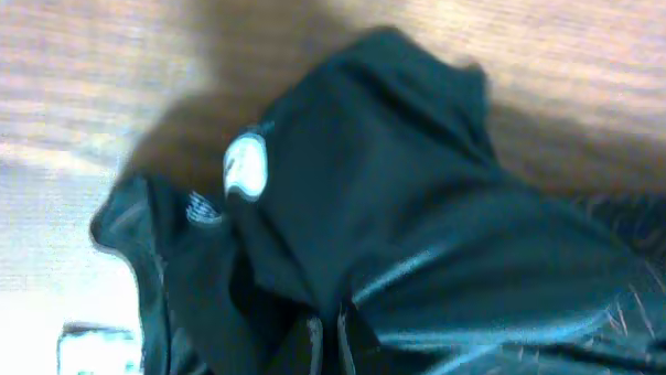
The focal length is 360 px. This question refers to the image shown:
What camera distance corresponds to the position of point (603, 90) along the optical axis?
0.761 feet

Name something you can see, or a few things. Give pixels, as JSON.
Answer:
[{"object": "small white logo", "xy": [245, 167]}]

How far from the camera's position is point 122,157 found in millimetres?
183

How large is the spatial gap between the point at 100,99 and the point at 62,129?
2.4cm

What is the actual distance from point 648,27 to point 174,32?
0.28 m

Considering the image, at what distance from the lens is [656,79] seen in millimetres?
238

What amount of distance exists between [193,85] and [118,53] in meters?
0.04

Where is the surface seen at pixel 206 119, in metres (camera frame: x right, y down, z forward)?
(-0.066, -0.035, 0.187)

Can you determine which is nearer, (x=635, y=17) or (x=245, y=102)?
(x=245, y=102)

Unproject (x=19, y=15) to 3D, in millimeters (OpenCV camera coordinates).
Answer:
(-141, -77, 159)

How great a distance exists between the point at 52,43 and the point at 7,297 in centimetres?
13.6

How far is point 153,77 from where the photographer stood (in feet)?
0.58

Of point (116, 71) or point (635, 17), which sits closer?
point (116, 71)

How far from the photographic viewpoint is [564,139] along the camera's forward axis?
23.5 centimetres

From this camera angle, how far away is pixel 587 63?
224 millimetres

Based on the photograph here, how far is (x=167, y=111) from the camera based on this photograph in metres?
0.18

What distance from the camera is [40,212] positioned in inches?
7.15

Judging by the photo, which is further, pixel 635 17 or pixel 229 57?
pixel 635 17
